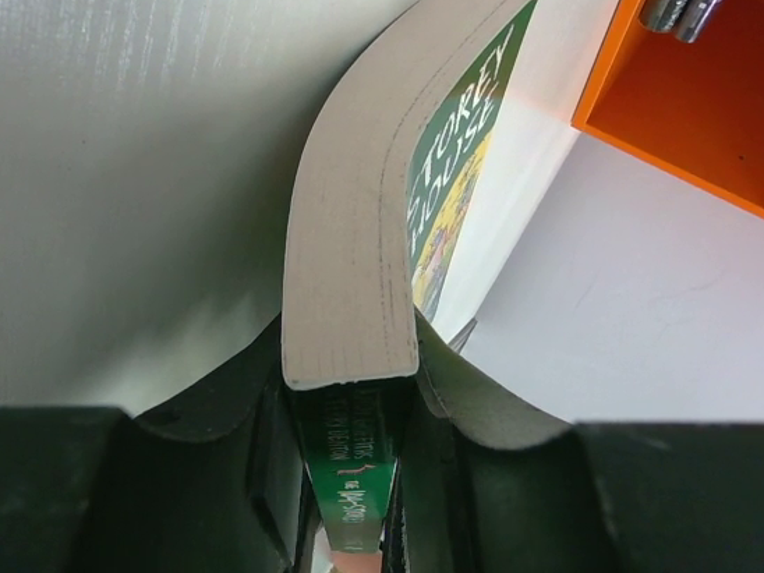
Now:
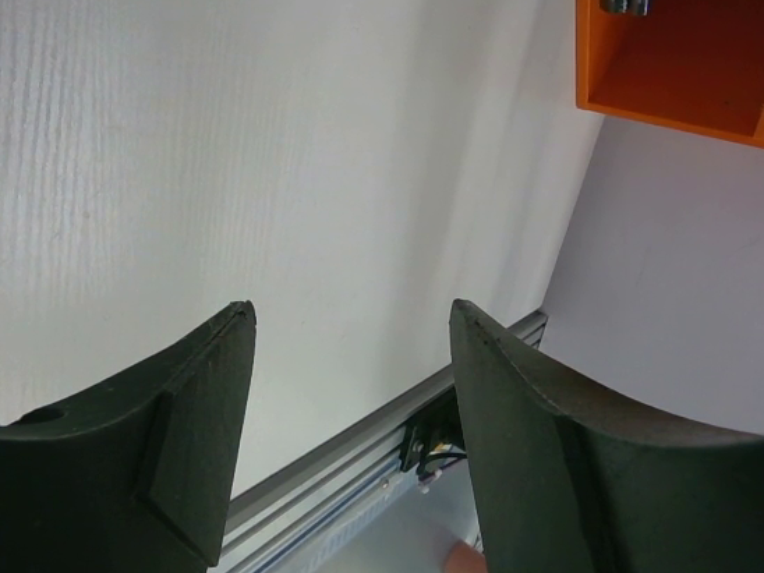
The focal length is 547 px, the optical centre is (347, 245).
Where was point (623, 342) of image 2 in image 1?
[550, 361]
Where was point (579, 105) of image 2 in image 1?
[574, 123]
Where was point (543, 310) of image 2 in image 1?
[475, 317]
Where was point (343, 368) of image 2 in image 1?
hidden
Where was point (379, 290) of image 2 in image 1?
hidden
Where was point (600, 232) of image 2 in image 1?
[549, 247]
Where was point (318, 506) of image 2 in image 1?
out of view
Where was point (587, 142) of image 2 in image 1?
[562, 155]
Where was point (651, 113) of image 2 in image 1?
[655, 153]
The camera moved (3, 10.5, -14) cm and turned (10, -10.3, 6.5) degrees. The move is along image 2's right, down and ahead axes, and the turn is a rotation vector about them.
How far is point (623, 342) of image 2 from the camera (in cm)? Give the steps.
Same point in image 1: (550, 361)
Lens distortion: small
Corrected for the turn = (550, 361) rotated by (-10, 10.3, -6.5) degrees = (707, 448)
Disparity in y = 448 - 342 = 106 px
Pixels from centre = 448 - 245 = 203 px
Depth = (focal length × move down - pixels from centre × move ahead) / disparity = (547 × 10.5 - 203 × (-14)) / 106 = (5743.5 - (-2842)) / 106 = 8585.5 / 106 = 81.0 cm
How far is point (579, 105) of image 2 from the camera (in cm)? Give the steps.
Same point in image 1: (574, 123)
Lens distortion: small
Corrected for the turn = (574, 123) rotated by (-10, 10.3, -6.5) degrees = (680, 182)
Disparity in x = 680 - 579 = 101 px
Pixels from centre = 680 - 347 = 333 px
Depth = (focal length × move right - pixels from centre × move ahead) / disparity = (547 × 3 - 333 × (-14)) / 101 = (1641 - (-4662)) / 101 = 6303 / 101 = 62.4 cm
